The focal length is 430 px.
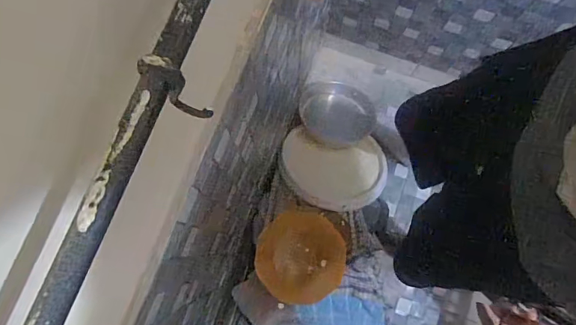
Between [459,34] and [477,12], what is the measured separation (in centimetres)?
10.2

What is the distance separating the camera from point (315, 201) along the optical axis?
1.172m

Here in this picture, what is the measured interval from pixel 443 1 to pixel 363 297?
769 millimetres

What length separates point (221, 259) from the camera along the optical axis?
108.4 cm

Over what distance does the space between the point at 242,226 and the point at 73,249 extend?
0.936m

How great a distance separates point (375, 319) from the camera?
3.876 feet

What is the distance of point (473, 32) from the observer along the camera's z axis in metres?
1.065

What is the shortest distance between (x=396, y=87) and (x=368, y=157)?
286 mm

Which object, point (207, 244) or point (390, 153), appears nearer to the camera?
point (207, 244)

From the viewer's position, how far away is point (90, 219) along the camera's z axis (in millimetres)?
202

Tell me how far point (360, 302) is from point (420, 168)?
53.2 cm

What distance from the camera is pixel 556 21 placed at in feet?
3.003

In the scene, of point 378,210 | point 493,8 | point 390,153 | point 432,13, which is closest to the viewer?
point 493,8

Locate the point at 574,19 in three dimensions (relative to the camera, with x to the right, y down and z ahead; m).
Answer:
(0.591, -0.295, 0.893)

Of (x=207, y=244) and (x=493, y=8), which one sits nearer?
(x=493, y=8)

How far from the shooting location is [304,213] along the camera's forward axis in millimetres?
1160

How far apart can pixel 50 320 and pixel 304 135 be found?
3.697 ft

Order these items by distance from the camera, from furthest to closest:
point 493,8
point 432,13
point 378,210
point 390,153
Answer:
point 390,153 > point 378,210 > point 432,13 > point 493,8

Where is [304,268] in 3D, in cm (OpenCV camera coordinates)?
(4.2, 27.6, 113.1)

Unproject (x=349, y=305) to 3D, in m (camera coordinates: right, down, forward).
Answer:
(0.165, 0.383, 1.158)

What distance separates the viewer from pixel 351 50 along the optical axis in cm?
135.5

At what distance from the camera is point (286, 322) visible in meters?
1.109
